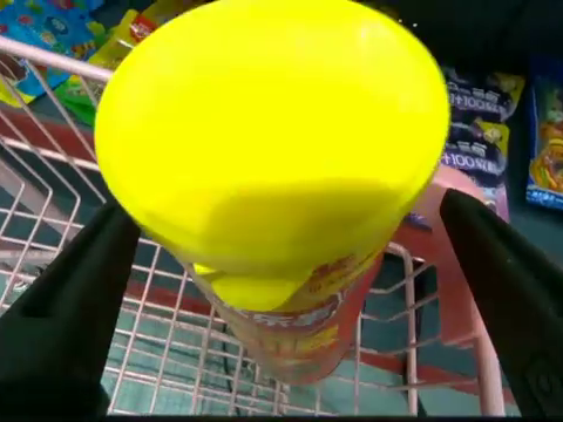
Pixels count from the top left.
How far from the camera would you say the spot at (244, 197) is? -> The camera is 0.066 m from the spot at (244, 197).
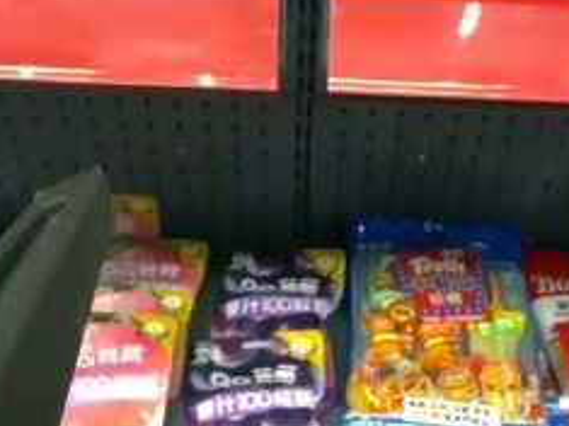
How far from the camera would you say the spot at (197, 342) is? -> The camera is 0.665 m from the spot at (197, 342).
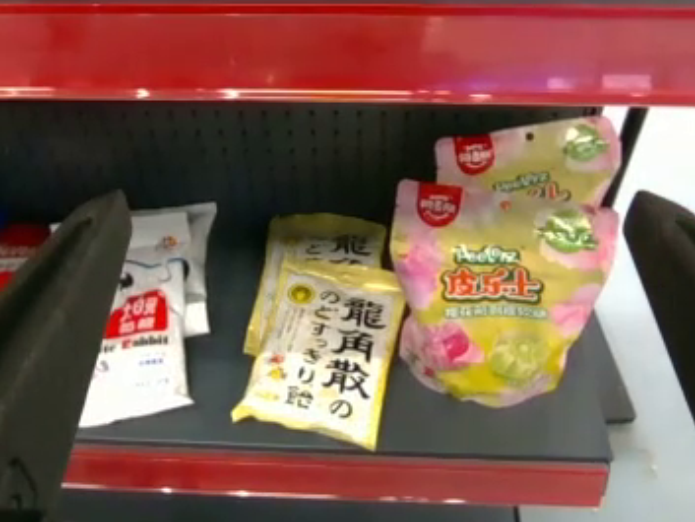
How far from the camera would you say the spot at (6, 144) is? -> The camera is 0.702 m from the spot at (6, 144).
